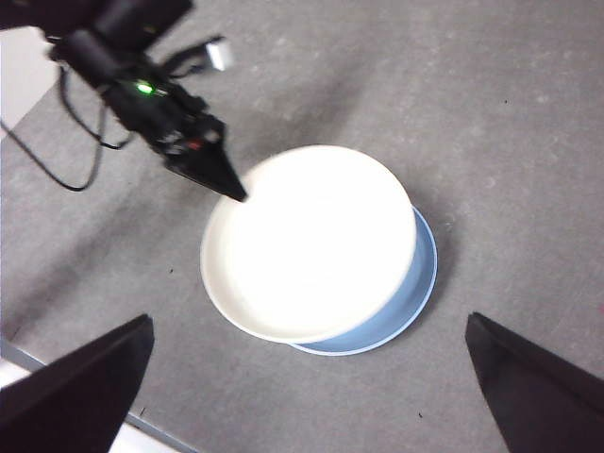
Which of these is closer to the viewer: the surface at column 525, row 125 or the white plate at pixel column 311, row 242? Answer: white plate at pixel column 311, row 242
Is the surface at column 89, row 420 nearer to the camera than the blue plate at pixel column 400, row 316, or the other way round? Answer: surface at column 89, row 420
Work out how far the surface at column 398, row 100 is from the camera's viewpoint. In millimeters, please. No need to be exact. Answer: 570
